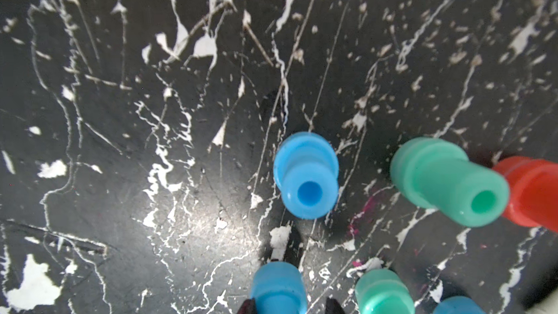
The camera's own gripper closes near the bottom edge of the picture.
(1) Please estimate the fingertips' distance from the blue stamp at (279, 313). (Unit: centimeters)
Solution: 0.9
